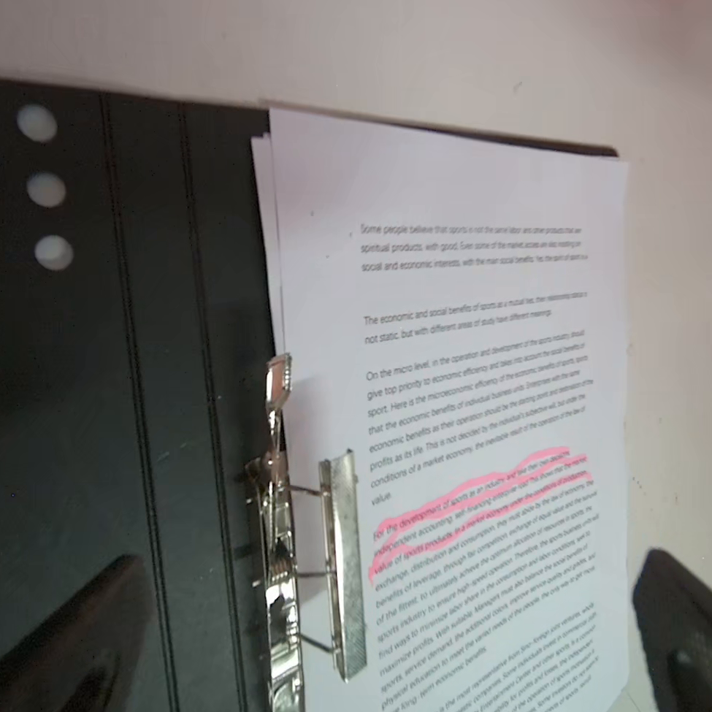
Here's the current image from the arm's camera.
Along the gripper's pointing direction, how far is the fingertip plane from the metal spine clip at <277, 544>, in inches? The metal spine clip at <277, 544> is 2.1in ahead.
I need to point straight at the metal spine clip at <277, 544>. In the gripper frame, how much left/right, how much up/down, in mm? Move 33mm left and 52mm down.
